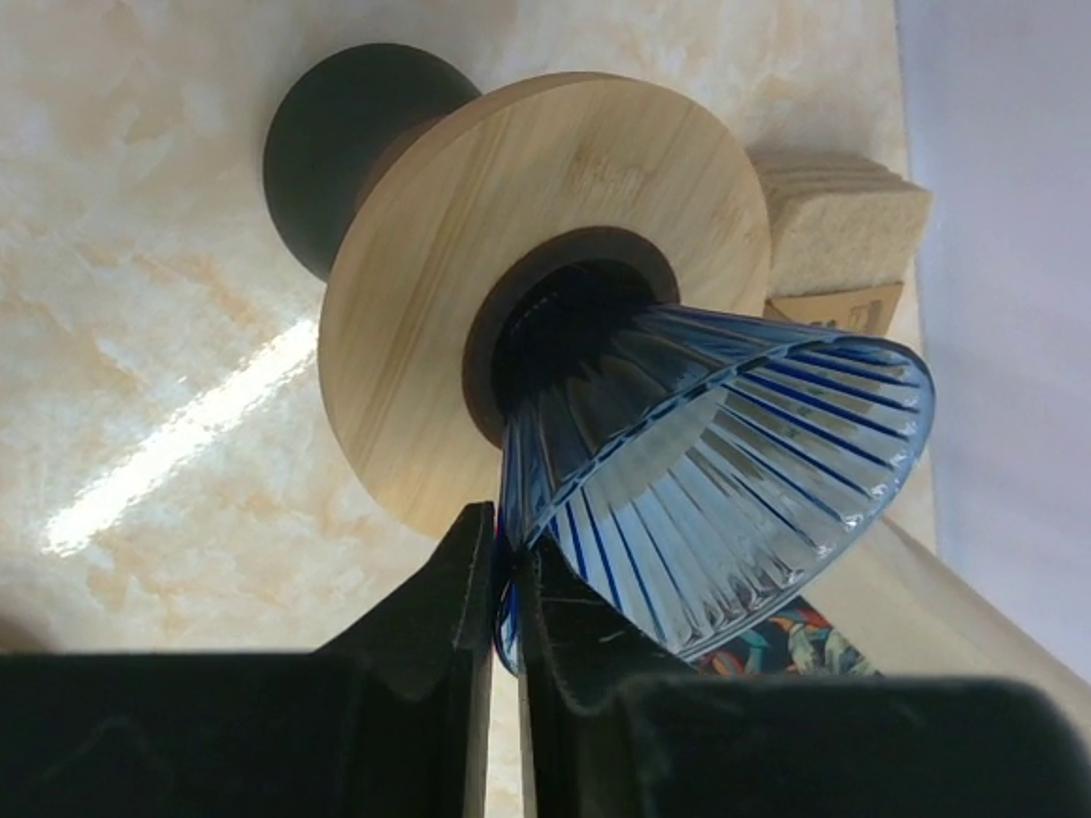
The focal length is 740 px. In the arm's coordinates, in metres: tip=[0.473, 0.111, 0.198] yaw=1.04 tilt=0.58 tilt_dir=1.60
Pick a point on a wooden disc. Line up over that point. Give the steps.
Wooden disc: pixel (553, 155)
Spot straight below the gripper: (436, 451)
Error right in the picture ≈ 0.027 m
Error up in the picture ≈ 0.065 m
Picture right, in the arm's axes = (cos(yaw), sin(yaw)) = (cos(1.04), sin(1.04)) = (0.506, 0.862)
Picture up, in the arm's axes = (-sin(yaw), cos(yaw)) = (-0.862, 0.506)
Move = error right · picture right + error up · picture up = 0.027 · (0.506, 0.862) + 0.065 · (-0.862, 0.506) = (-0.042, 0.056) m
New position = tip + move = (0.473, 0.111) + (-0.042, 0.056) = (0.431, 0.167) m
Length of the move = √((-0.042)² + 0.056²) = 0.070 m
Lined up to begin with (within 0.02 m)? 0.070 ≥ 0.02, so no
